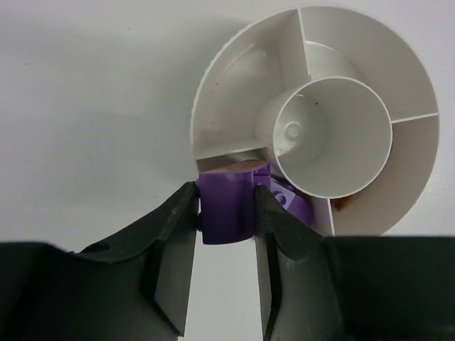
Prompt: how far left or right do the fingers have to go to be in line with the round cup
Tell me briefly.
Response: For the round cup: 7.5 centimetres right.

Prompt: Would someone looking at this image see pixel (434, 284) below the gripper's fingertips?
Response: Yes.

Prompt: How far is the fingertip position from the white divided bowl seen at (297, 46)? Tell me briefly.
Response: I'd put it at 10.0 centimetres.

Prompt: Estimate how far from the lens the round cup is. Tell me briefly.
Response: Close to 24.5 centimetres.

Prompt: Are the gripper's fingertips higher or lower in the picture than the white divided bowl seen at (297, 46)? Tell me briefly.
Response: In the picture, the gripper's fingertips appear lower than the white divided bowl seen at (297, 46).

